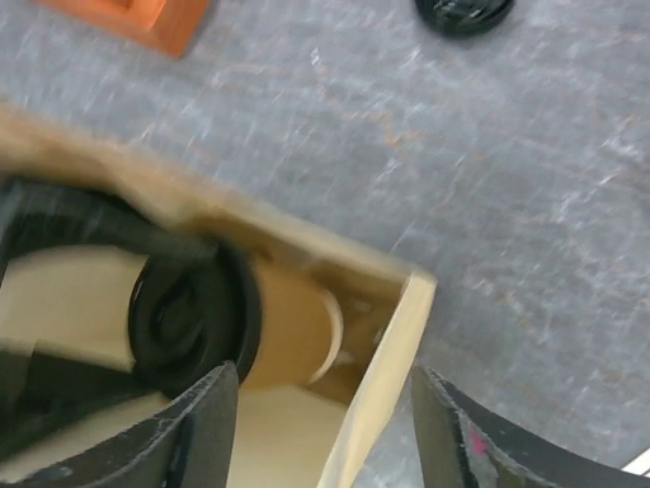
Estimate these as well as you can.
Give the distance from the end effector fingertips to the orange-brown wooden divider tray at pixel 159,24. Use cm. Format: JSON
=> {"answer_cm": 43.6}
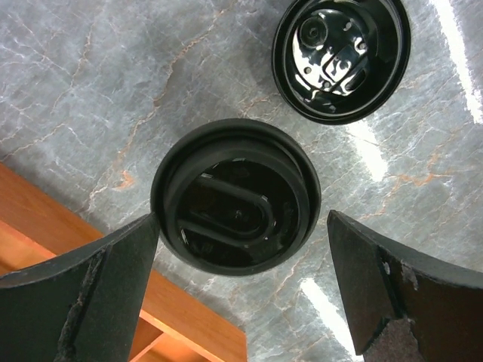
Give the distance from the end effector fingertips to the black lid at pixel 341,50. Use cm. Format: JSON
=> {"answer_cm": 13.8}
